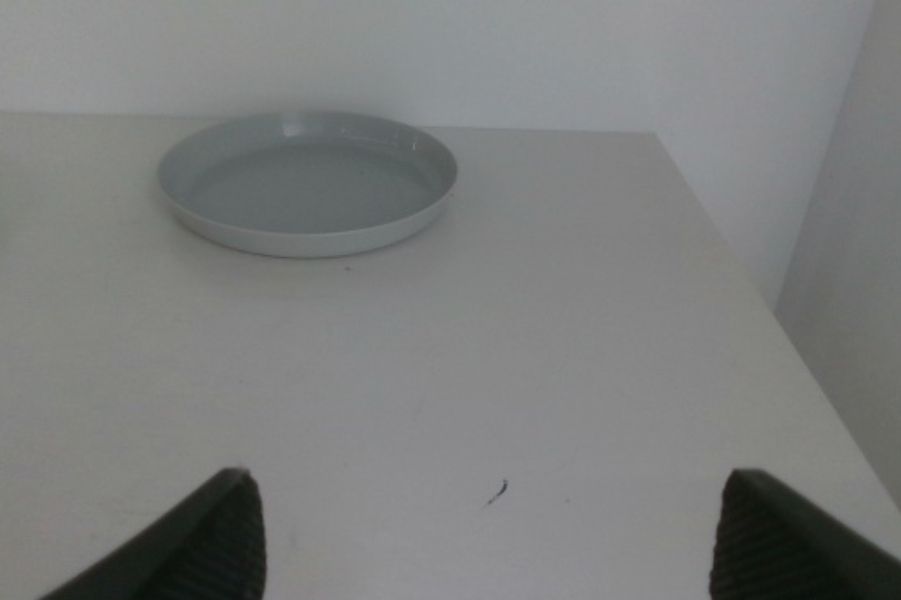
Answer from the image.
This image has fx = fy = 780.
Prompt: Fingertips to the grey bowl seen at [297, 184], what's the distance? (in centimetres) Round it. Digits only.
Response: 43

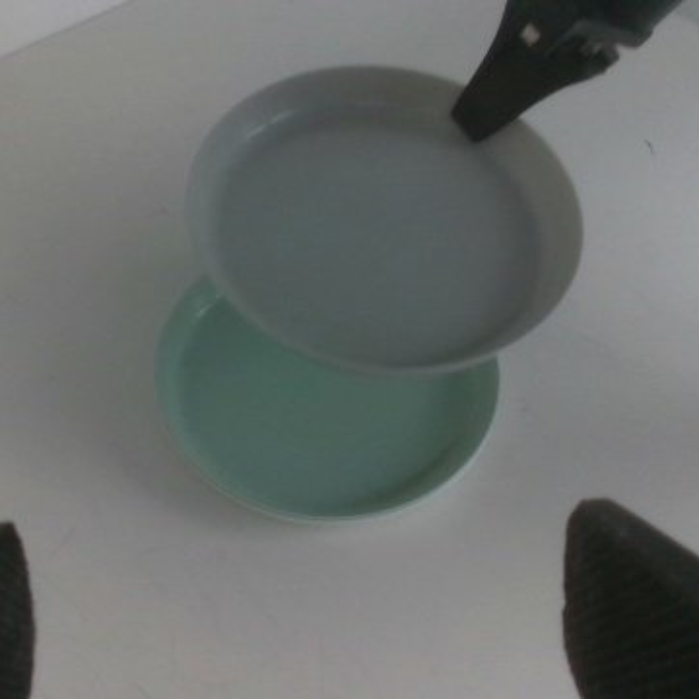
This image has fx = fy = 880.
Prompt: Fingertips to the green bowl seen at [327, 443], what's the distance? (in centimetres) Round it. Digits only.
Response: 34

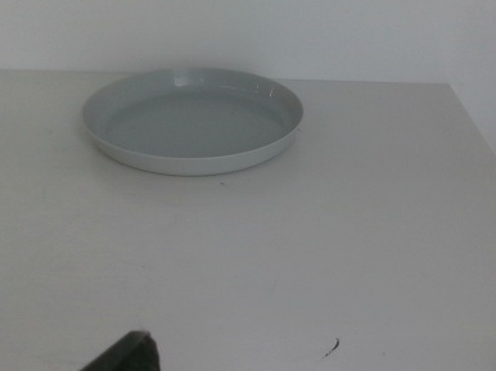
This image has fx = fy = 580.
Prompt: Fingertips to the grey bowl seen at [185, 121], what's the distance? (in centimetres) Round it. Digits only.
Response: 43

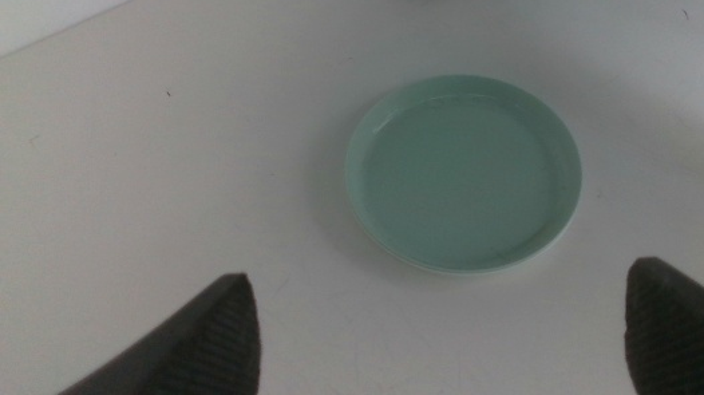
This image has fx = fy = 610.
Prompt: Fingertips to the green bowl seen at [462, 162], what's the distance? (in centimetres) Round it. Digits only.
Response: 37

